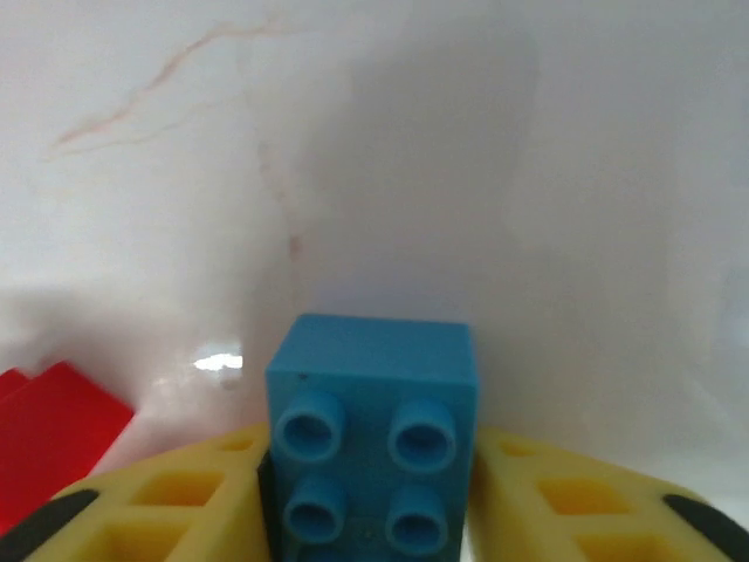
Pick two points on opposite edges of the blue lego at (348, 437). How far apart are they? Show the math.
Physical size ~ 3.1 cm
Opposite edges: (272, 437), (473, 437)
Size in the image = 473 - 272 = 201 px
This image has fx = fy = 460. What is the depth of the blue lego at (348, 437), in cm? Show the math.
Depth = focal length * physical size / size in the image = 460 * 3.1 / 201 = 7.1 cm
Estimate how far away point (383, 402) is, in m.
0.07
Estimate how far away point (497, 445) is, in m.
0.08
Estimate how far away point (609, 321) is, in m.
0.08
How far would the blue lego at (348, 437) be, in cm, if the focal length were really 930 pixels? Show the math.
Depth = focal length * physical size / size in the image = 930 * 3.1 / 201 = 14.3 cm
